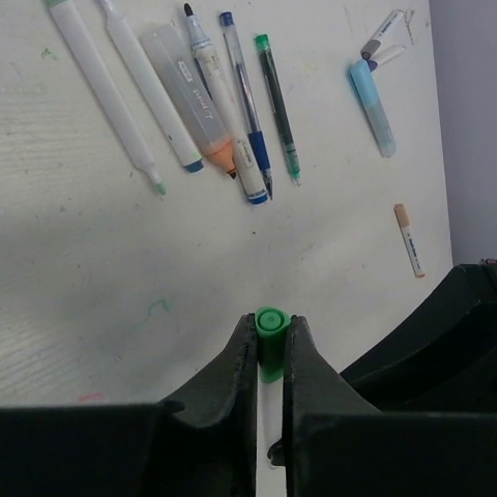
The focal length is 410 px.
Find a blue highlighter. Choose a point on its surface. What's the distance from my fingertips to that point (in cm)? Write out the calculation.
Where the fingertips would meet: at (278, 318), depth ≈ 14.8 cm
Blue highlighter: at (359, 72), depth ≈ 41.5 cm
Forward = object depth − fingertip depth = 41.5 − 14.8 = 26.7 cm
Right of the fingertips ≈ 6.9 cm
Down from the fingertips ≈ -20.9 cm
Straight-line distance = √(forward² + right² + down²) = √(26.7² + 6.9² + (-20.9)²) = 34.6 cm
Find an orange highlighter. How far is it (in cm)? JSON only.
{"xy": [168, 54], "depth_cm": 23.7}
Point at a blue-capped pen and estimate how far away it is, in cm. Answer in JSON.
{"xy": [256, 137], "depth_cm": 30.3}
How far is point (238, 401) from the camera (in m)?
0.074
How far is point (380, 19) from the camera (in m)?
0.480
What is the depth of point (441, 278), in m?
0.666
